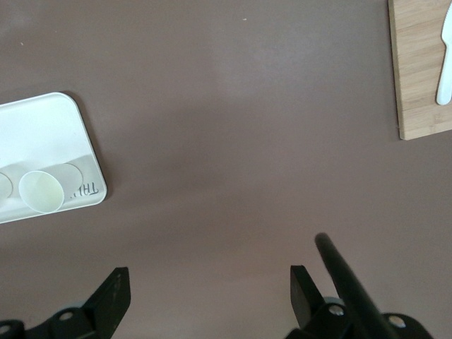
I need to know whether the white cup located at x=44, y=188 is less than 60 cm from the hand's fingertips.
A. Yes B. No
Answer:
A
